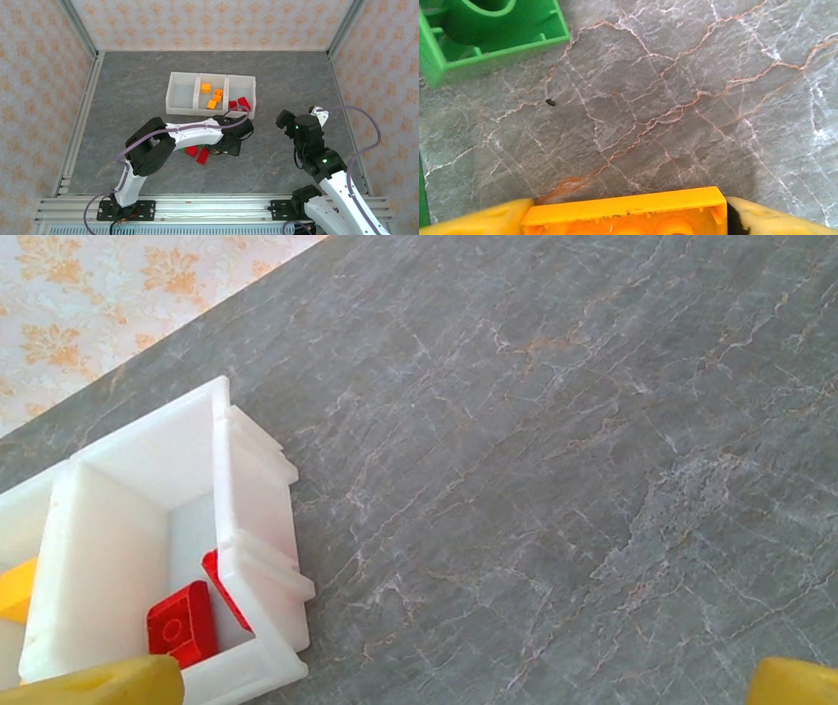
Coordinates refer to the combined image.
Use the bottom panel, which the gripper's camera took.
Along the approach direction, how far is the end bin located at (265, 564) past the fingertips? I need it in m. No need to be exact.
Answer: ~0.17 meters
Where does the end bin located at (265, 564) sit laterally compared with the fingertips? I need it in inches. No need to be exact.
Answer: 4 inches left
